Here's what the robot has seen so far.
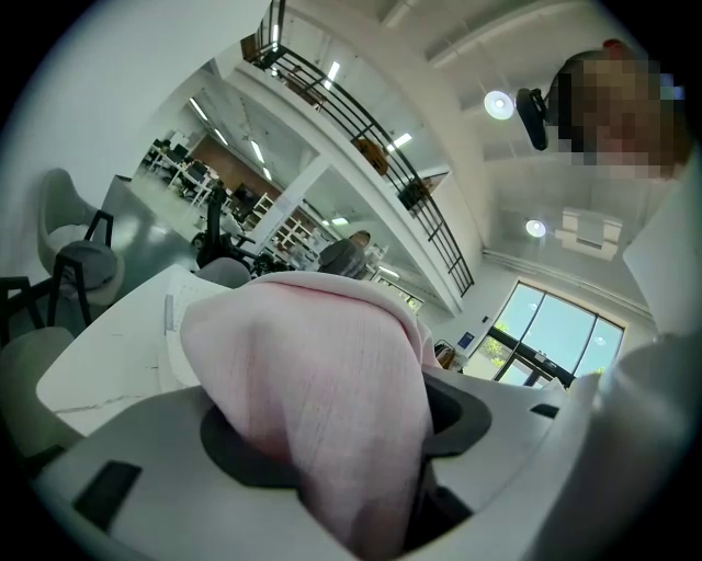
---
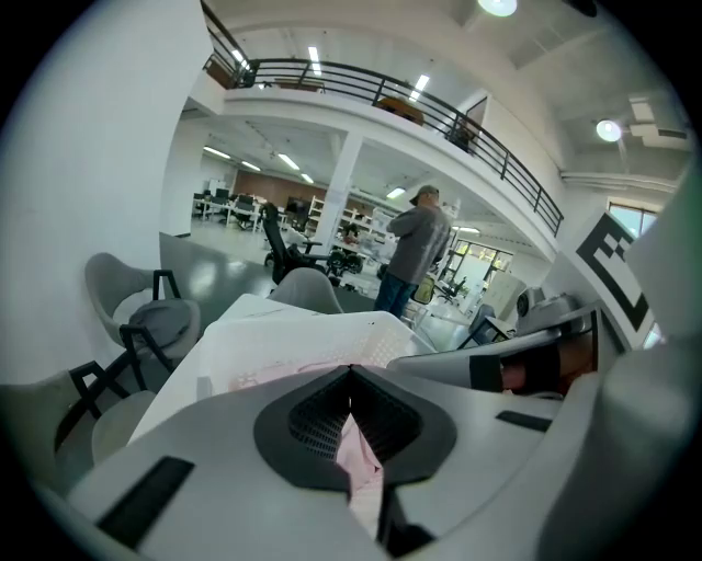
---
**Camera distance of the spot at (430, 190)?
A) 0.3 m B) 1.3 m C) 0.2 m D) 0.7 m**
B)

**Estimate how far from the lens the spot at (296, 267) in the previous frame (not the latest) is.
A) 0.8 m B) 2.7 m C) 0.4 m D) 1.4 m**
B)

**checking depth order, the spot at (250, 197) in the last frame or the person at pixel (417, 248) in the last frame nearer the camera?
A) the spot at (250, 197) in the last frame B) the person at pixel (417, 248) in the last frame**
B)

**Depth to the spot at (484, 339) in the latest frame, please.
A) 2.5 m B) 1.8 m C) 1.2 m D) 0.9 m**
B)

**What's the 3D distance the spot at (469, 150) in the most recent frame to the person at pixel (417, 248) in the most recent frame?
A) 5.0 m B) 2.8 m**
B)

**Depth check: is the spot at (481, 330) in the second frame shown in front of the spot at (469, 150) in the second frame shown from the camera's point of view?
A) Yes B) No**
A)

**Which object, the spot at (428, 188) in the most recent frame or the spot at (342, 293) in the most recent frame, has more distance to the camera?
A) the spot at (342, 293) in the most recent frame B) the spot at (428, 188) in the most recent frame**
A)

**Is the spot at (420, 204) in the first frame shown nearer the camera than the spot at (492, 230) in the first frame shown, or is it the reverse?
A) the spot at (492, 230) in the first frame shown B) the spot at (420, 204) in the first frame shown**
B)

